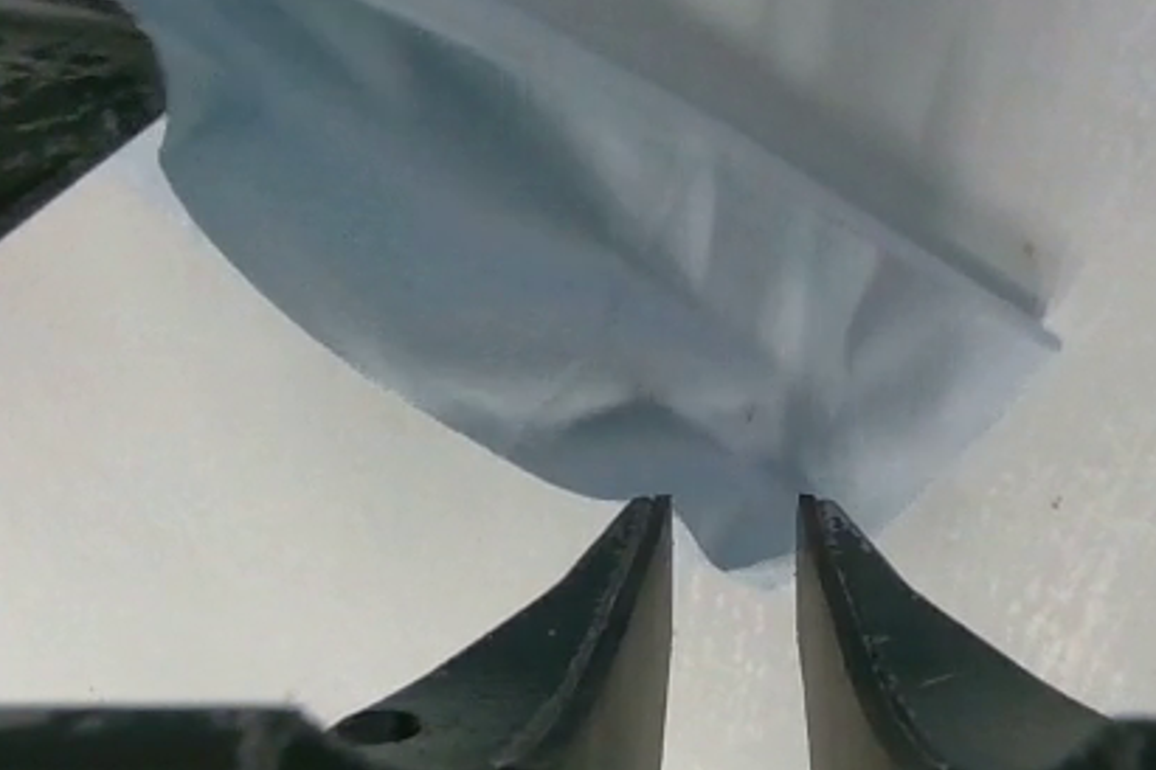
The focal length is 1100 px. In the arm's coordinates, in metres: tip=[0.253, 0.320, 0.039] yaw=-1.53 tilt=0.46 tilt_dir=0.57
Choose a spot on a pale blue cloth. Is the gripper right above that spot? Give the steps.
Pale blue cloth: pixel (555, 254)
Going straight down, the gripper lands at: (768, 439)
Error right in the image ≈ -0.032 m
Error up in the image ≈ 0.028 m
Image right, in the arm's axes = (cos(yaw), sin(yaw)) = (cos(-1.53), sin(-1.53)) = (0.041, -0.999)
Image up, in the arm's axes = (-sin(yaw), cos(yaw)) = (0.999, 0.041)
Move = error right * image right + error up * image up = -0.032 * (0.041, -0.999) + 0.028 * (0.999, 0.041) = (0.027, 0.033) m
Goal = tip + move = (0.253, 0.320) + (0.027, 0.033) = (0.280, 0.353) m
Length of the move = sqrt(0.027^2 + 0.033^2) = 0.043 m
Lined up (within 0.02 m)? 0.043 >= 0.02, so no
